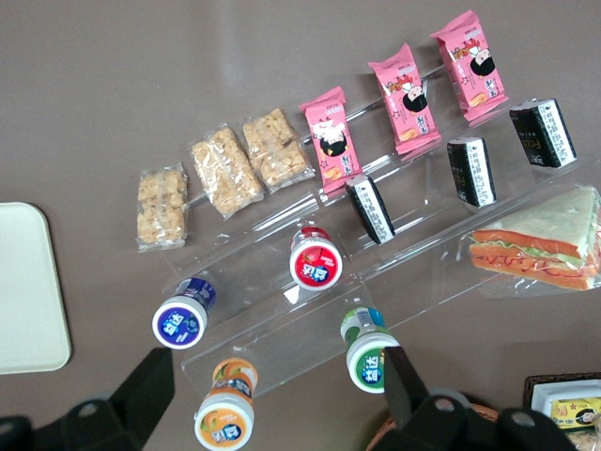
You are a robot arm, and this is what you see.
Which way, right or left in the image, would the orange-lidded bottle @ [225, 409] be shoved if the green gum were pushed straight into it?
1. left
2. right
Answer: 1
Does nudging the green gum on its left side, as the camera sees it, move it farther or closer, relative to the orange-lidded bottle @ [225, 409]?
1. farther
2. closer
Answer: 1
